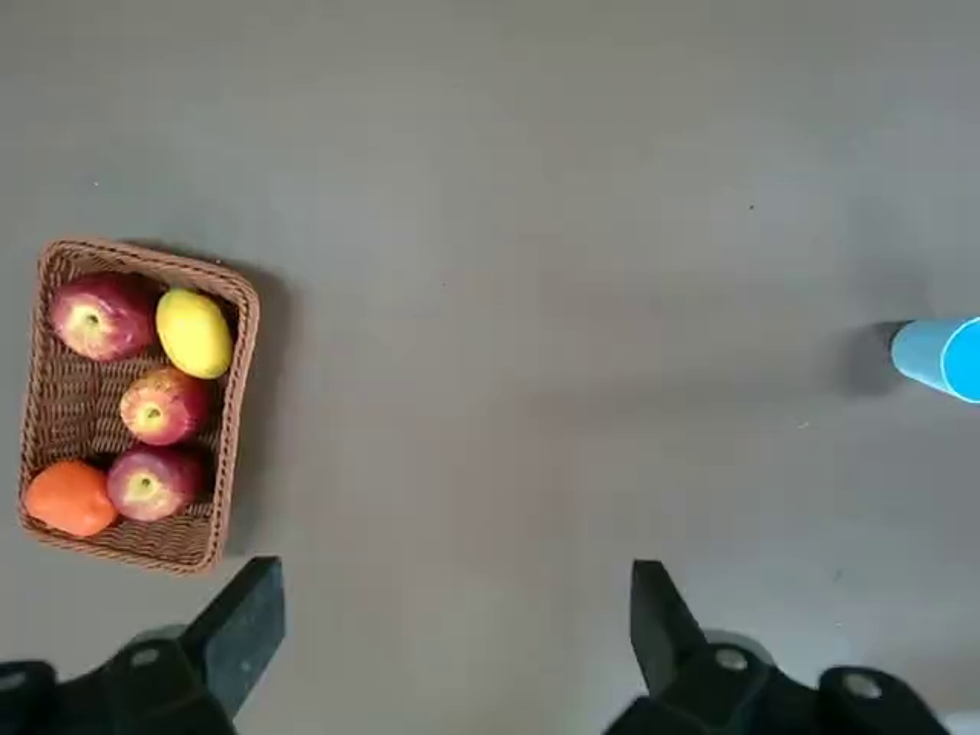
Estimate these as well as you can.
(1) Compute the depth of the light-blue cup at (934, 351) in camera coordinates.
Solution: Approximately 20.4 in.
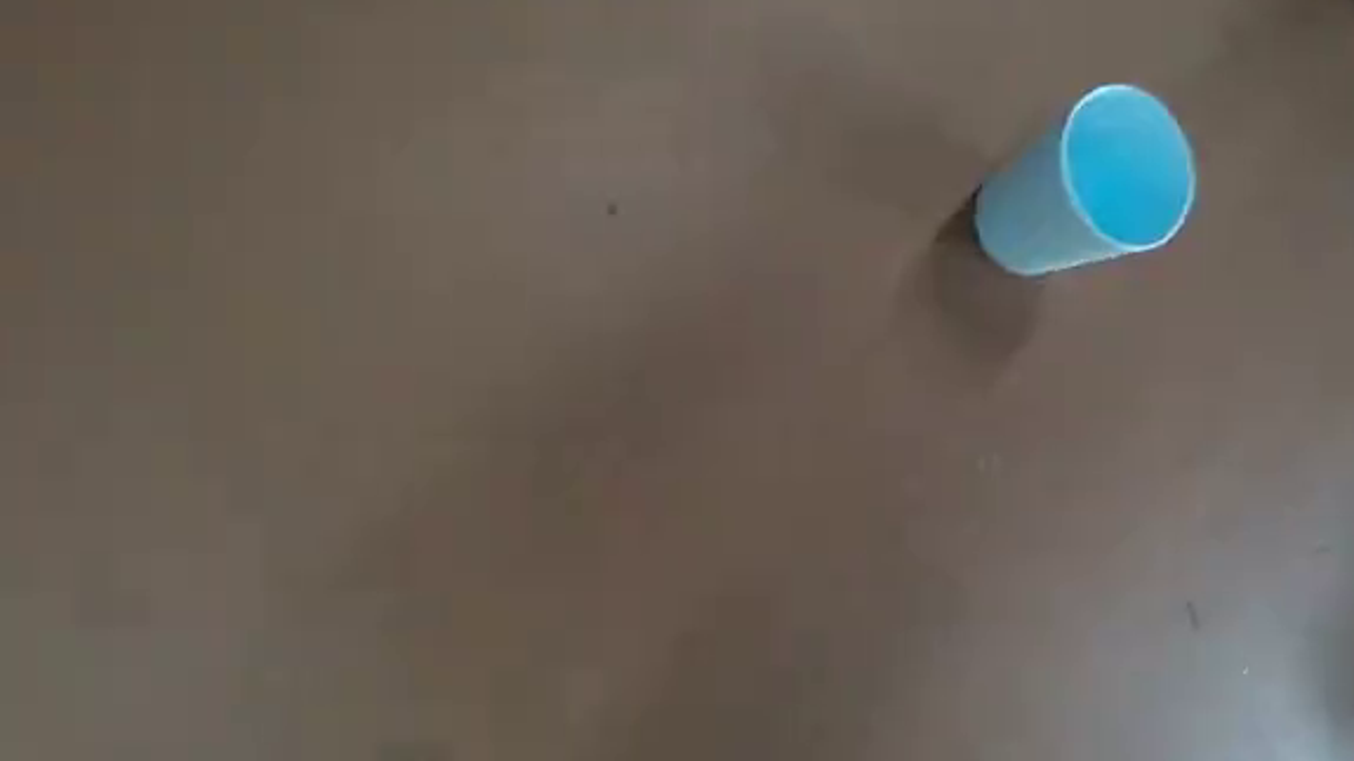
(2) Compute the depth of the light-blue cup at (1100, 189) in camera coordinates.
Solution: Approximately 18.0 in.
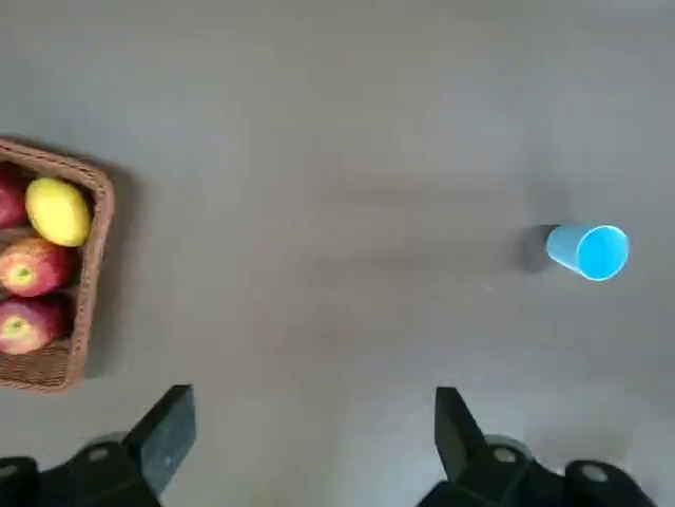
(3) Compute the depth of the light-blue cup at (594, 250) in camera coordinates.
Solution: Approximately 22.2 in.
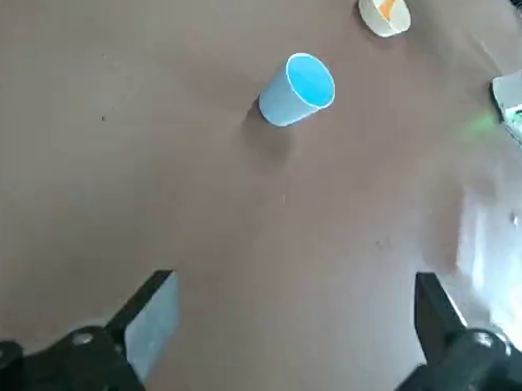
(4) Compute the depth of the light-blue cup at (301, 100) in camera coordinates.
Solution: Approximately 19.0 in.
